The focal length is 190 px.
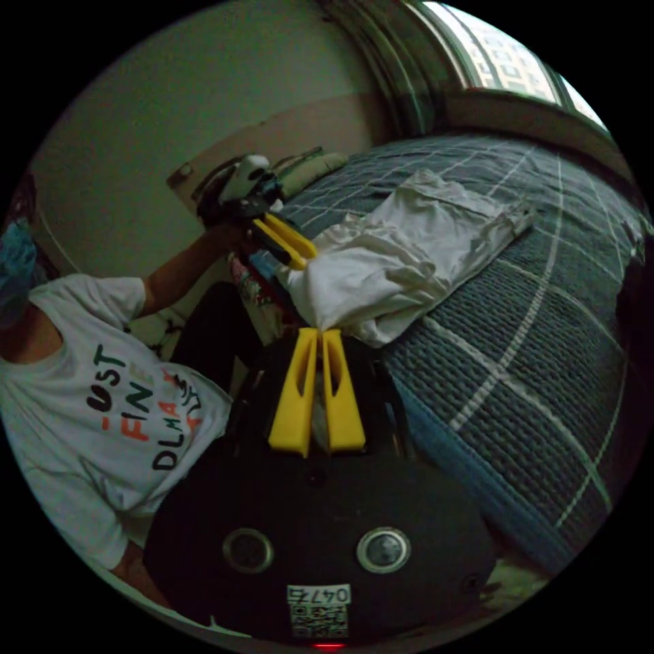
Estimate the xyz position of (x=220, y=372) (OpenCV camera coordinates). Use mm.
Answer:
(-336, 120, 531)

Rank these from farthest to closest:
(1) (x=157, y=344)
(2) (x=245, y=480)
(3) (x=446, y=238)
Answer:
(1) (x=157, y=344) → (3) (x=446, y=238) → (2) (x=245, y=480)

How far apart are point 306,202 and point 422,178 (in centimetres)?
50.4

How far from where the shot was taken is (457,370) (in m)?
0.174

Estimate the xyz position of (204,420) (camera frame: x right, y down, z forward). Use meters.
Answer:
(-0.274, 0.189, 0.344)

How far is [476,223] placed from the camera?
25.2 centimetres

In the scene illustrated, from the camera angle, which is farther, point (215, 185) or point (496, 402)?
point (215, 185)

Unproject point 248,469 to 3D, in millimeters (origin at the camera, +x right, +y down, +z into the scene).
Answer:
(-24, 41, 46)

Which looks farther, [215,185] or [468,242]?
[215,185]

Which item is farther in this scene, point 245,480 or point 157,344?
point 157,344

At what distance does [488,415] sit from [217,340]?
636 mm

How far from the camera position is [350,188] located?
598mm

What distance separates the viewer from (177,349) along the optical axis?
50.8 cm

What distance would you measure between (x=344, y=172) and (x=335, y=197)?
486mm

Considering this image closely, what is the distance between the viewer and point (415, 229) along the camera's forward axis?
0.305m

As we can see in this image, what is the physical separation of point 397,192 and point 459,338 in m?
0.390

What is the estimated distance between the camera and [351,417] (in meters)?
0.067

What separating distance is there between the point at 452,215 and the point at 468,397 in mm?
328

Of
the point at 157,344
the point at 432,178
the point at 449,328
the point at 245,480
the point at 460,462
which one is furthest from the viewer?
the point at 157,344

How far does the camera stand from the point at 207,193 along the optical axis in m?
0.632

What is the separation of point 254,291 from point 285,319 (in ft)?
0.577

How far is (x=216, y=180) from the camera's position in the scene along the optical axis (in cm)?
59.1

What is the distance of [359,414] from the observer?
0.226ft
